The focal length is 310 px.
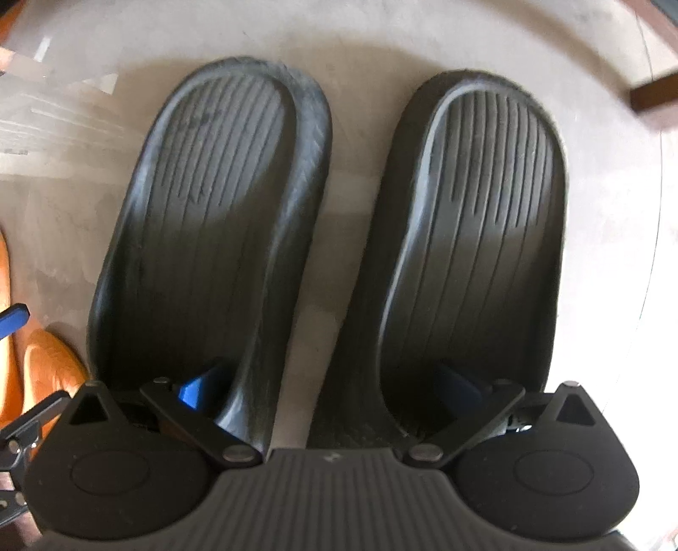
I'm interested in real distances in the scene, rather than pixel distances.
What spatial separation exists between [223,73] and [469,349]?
0.491ft

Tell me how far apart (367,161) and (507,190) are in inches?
2.37

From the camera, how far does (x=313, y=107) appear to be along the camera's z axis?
4.12 inches

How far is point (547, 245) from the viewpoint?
0.107 metres

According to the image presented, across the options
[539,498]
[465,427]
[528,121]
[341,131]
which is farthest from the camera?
[341,131]

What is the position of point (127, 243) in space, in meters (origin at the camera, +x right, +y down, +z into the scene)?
(-0.090, -0.019, 0.114)

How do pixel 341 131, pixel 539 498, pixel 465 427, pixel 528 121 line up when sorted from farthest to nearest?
1. pixel 341 131
2. pixel 528 121
3. pixel 465 427
4. pixel 539 498

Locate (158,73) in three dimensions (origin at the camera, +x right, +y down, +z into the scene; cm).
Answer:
(-9.7, -11.7, 12.2)

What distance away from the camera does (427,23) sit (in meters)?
0.114

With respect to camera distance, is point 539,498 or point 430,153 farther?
point 430,153

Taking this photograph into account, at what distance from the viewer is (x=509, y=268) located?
0.360 feet

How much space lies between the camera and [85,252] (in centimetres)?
14.0

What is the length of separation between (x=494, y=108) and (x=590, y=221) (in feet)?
0.292

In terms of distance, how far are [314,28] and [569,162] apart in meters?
0.148

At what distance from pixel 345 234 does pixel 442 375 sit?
0.232 ft

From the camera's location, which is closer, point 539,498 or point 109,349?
point 539,498

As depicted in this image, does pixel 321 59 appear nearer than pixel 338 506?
No

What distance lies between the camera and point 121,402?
0.234 ft

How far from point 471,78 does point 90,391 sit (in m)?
0.169

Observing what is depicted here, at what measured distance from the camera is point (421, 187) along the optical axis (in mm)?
102

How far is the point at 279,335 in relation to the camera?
12.0cm

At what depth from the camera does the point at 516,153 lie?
0.101m

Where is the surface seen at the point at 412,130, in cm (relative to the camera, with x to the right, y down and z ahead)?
(2.8, -5.6, 10.2)
